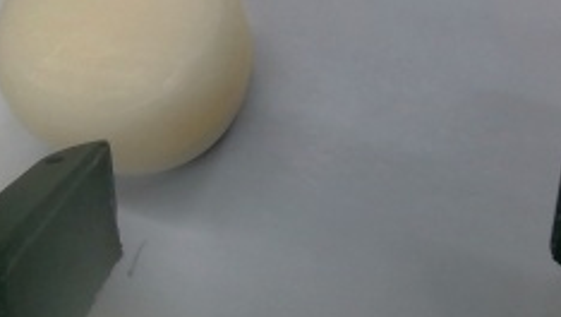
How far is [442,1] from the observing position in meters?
0.168

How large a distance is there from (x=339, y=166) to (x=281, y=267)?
0.033 metres

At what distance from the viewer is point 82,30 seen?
5.13 inches

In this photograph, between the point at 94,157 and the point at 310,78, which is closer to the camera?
the point at 94,157

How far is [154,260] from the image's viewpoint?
0.495 feet

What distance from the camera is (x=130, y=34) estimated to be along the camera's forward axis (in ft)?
0.425

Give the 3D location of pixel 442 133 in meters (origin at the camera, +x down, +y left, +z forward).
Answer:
(-0.008, -0.048, 0.155)

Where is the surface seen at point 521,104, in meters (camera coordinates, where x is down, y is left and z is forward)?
(-0.016, -0.073, 0.155)

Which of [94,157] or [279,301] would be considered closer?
[94,157]

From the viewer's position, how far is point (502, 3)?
0.166 meters

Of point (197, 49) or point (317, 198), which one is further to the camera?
point (317, 198)

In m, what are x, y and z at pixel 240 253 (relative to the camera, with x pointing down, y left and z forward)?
(0.027, 0.011, 0.149)

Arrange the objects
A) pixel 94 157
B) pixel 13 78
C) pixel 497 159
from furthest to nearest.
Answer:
pixel 497 159, pixel 13 78, pixel 94 157

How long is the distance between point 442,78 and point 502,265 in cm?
5.8

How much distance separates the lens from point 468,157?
152 millimetres

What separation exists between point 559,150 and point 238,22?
0.099m

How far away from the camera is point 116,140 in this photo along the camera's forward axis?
0.128 metres

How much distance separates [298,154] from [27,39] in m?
0.079

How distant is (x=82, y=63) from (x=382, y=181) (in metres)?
0.087

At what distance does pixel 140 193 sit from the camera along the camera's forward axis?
0.515 ft

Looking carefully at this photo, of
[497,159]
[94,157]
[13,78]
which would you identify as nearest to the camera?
[94,157]

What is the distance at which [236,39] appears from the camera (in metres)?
0.138

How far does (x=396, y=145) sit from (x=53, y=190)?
0.337 ft
